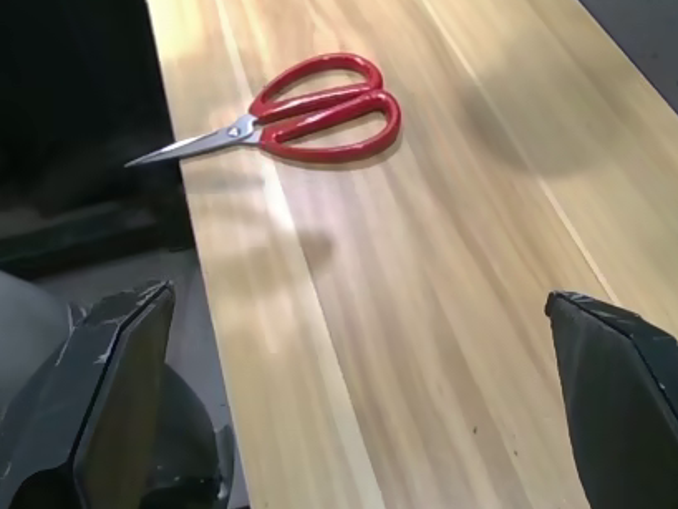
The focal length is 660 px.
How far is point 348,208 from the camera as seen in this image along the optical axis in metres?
0.357

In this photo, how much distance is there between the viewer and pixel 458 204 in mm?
357

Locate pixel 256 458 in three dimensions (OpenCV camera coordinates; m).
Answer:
(-0.036, 0.087, 0.277)

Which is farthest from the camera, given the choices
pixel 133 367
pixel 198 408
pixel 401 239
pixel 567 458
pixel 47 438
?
pixel 198 408

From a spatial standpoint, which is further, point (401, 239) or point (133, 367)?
point (401, 239)

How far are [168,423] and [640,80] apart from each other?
37.6 cm

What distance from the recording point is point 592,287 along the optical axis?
32.3 cm

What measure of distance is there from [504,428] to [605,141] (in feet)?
0.618

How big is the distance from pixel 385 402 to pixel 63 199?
3.029 ft

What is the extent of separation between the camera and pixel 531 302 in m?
0.319

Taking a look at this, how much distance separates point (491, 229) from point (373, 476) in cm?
14.5

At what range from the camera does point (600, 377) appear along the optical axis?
105 mm

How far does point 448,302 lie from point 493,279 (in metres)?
0.026

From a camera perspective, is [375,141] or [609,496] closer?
[609,496]

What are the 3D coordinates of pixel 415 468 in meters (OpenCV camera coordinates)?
(0.032, 0.089, 0.272)

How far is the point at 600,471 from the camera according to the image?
103 mm

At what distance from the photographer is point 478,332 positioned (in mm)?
309

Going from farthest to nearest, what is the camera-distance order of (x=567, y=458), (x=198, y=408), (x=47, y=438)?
(x=198, y=408) > (x=567, y=458) > (x=47, y=438)

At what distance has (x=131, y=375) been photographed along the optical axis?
0.320 feet

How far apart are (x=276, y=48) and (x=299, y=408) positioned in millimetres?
257

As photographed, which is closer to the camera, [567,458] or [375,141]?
[567,458]

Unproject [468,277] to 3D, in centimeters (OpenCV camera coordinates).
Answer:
(6.4, 1.2, 32.8)

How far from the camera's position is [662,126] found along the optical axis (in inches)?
15.19
